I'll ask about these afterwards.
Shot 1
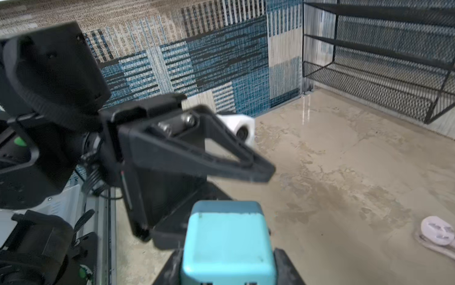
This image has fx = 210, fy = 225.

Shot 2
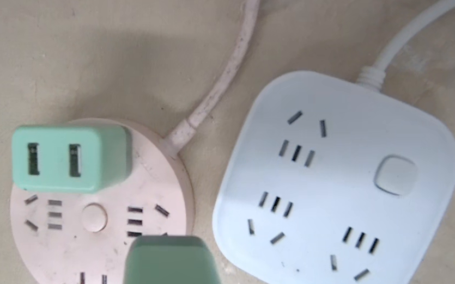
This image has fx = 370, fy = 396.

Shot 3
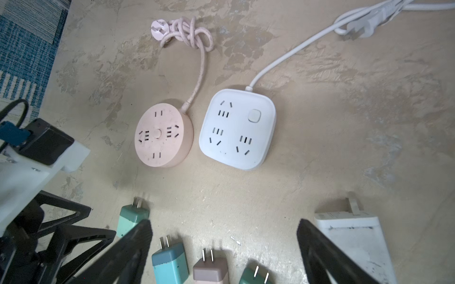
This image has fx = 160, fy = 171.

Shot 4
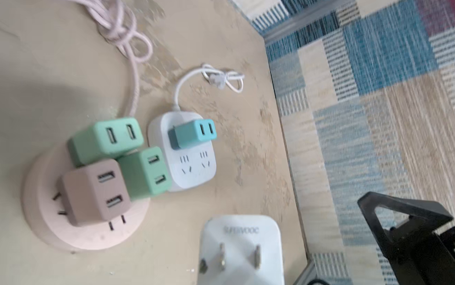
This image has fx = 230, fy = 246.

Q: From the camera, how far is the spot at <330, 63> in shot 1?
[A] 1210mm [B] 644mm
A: [B] 644mm
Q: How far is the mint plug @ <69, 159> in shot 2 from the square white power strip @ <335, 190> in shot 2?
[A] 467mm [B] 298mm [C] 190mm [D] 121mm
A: [D] 121mm
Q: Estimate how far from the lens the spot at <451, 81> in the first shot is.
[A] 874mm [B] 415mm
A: [B] 415mm
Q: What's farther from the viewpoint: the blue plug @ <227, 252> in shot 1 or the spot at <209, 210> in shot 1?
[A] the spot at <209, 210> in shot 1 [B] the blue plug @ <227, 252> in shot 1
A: [A] the spot at <209, 210> in shot 1
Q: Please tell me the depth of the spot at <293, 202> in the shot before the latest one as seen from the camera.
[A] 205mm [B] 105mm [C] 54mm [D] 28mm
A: [A] 205mm
